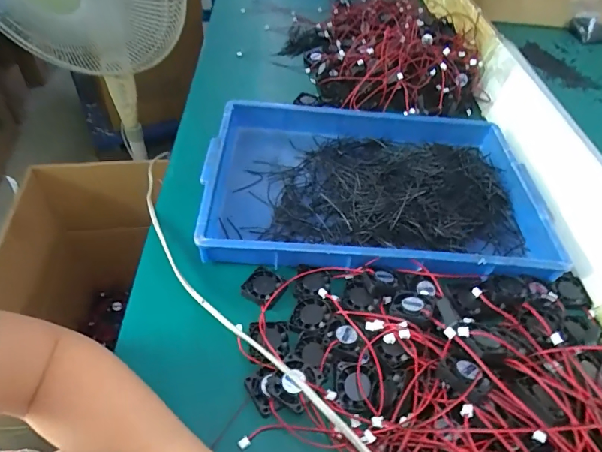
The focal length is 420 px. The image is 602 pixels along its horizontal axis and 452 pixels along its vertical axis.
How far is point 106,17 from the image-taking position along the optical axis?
35.18 inches

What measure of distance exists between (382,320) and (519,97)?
0.514 meters

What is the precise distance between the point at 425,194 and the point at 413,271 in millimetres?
106

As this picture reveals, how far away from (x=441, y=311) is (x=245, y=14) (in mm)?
1004

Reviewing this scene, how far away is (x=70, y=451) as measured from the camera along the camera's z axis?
31.7 cm

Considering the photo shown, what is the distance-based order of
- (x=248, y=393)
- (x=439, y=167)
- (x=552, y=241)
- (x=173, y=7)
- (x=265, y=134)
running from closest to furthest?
(x=248, y=393), (x=552, y=241), (x=439, y=167), (x=265, y=134), (x=173, y=7)

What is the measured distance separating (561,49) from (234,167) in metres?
0.925

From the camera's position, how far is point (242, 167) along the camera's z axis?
600mm

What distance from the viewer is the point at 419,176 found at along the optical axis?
1.890 feet

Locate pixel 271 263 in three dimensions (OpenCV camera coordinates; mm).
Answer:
(-34, 44, 486)

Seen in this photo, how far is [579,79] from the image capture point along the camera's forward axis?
3.098 ft

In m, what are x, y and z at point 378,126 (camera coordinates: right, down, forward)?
(0.124, -0.159, 0.671)

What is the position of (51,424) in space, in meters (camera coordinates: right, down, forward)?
(-0.190, 0.151, 0.320)

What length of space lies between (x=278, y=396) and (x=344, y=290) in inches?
5.35

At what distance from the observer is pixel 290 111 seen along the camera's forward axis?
66.8 centimetres

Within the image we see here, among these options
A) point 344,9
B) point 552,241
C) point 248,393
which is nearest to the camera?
point 248,393

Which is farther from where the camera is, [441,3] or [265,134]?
[441,3]

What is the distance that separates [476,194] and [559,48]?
0.732 m

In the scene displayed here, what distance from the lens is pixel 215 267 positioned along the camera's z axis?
48.9 centimetres

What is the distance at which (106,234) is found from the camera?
1017 millimetres

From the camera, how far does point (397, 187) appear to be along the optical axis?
0.529 m

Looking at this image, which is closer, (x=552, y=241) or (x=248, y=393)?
(x=248, y=393)

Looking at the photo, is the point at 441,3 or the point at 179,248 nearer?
the point at 179,248
